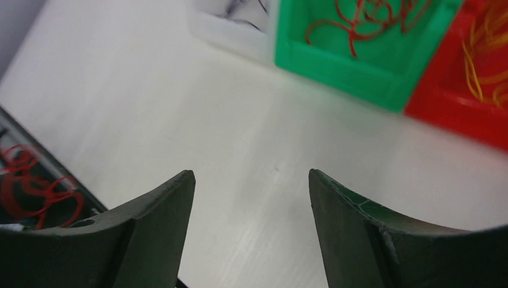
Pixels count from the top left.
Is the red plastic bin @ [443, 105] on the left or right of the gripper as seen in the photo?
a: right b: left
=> a
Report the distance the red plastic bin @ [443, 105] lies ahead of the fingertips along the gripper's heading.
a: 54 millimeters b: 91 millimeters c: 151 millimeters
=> a
